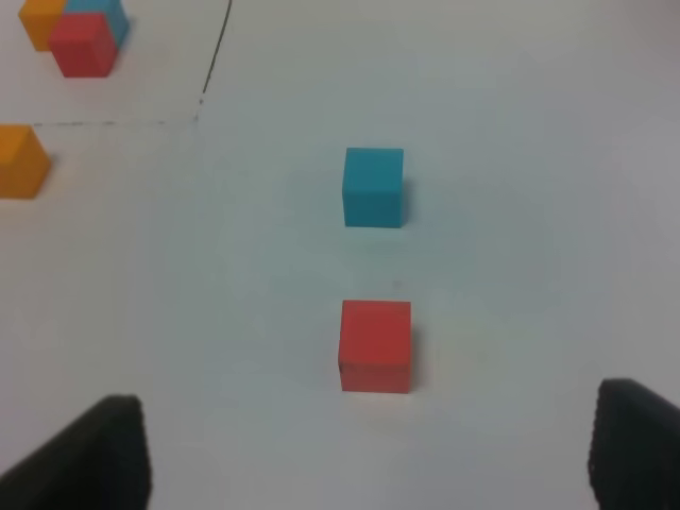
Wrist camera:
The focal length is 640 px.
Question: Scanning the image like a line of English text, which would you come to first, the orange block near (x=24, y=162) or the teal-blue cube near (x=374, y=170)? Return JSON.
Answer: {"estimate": "the orange block"}

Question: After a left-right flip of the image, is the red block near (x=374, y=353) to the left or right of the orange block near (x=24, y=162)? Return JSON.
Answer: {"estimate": "left"}

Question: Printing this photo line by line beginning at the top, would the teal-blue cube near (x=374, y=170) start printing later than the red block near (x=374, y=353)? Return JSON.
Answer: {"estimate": "no"}

